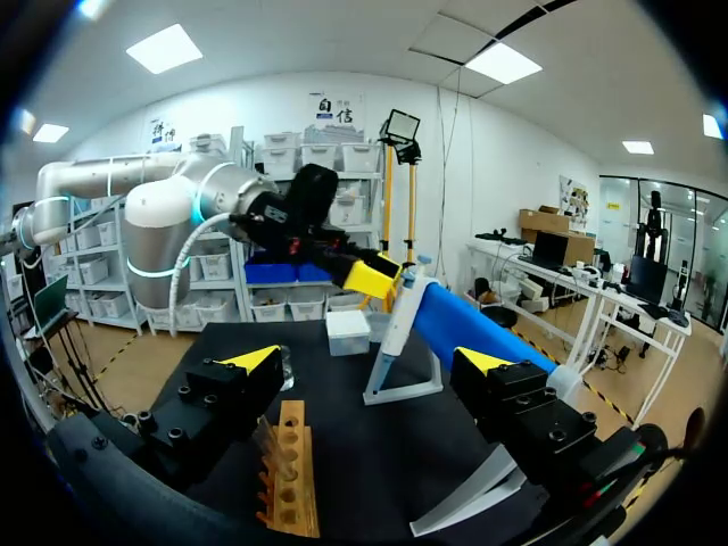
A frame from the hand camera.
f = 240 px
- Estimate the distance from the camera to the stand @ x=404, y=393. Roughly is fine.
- The depth at the stand @ x=404, y=393 is 17 inches.
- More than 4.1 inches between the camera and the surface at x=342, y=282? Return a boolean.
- true
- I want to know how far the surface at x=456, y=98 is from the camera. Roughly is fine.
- Along the camera's viewing axis, the surface at x=456, y=98 is 88 inches out.
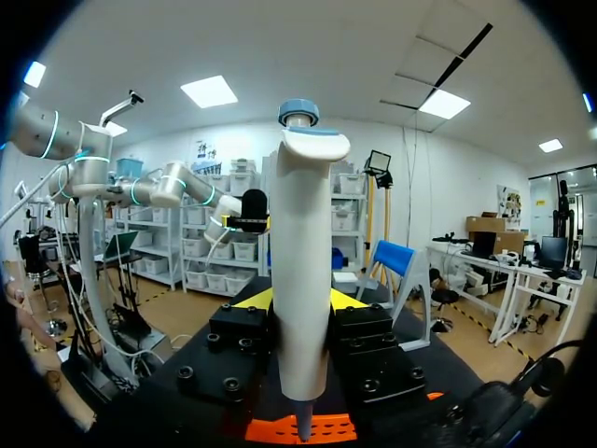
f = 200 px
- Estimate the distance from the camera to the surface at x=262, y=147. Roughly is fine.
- The depth at the surface at x=262, y=147 is 109 inches.
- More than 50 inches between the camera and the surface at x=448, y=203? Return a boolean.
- true
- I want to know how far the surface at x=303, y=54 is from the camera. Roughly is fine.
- Along the camera's viewing axis, the surface at x=303, y=54 is 55 inches out.
